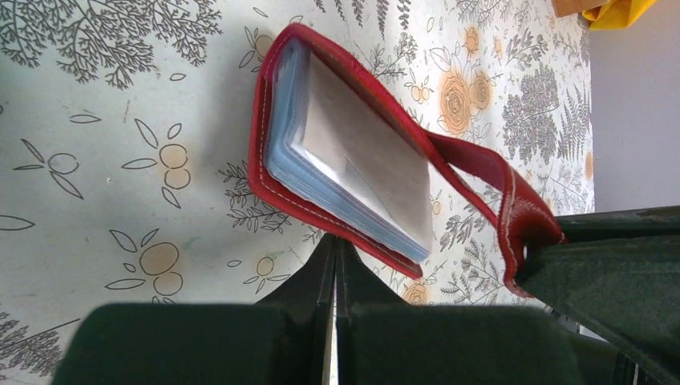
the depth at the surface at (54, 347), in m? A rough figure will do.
0.10
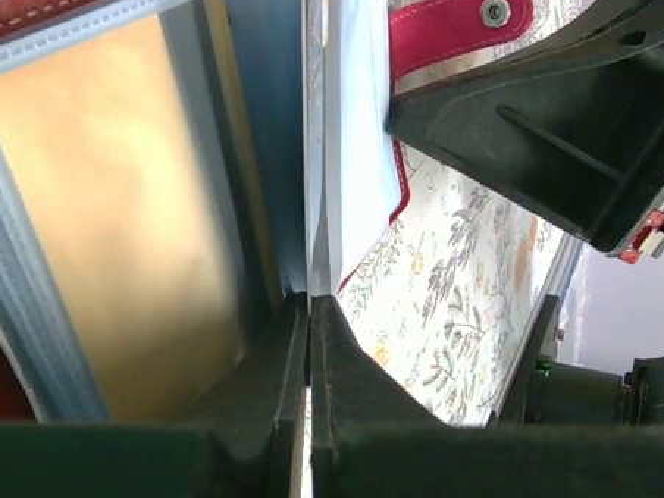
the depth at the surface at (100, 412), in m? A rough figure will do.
0.10
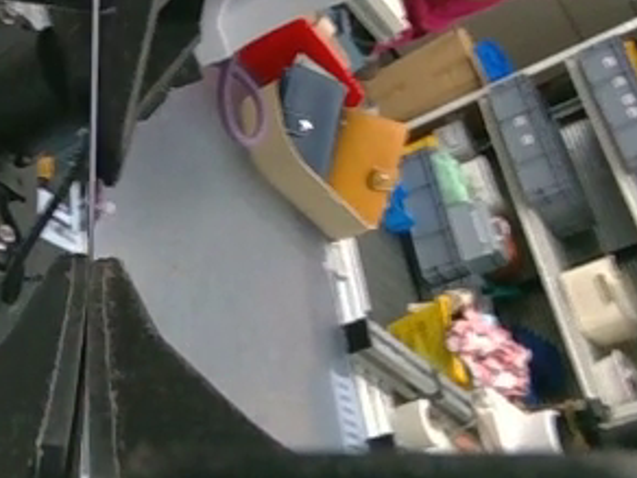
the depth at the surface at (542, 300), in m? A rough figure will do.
3.87
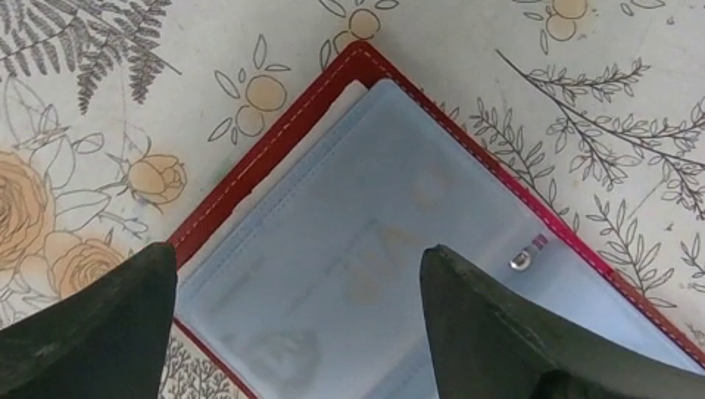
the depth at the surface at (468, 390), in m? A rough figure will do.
0.11
